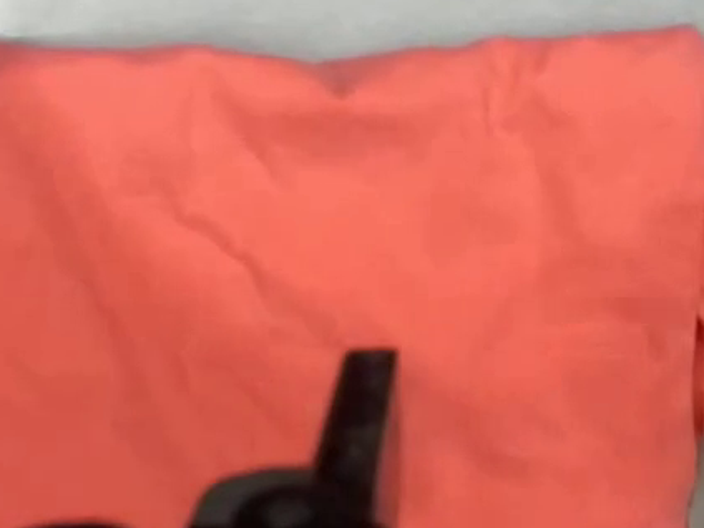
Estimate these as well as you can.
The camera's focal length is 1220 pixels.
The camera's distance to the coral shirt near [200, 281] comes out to 503 mm.
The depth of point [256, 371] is 518 mm.
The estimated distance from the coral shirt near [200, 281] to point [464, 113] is 127 mm.
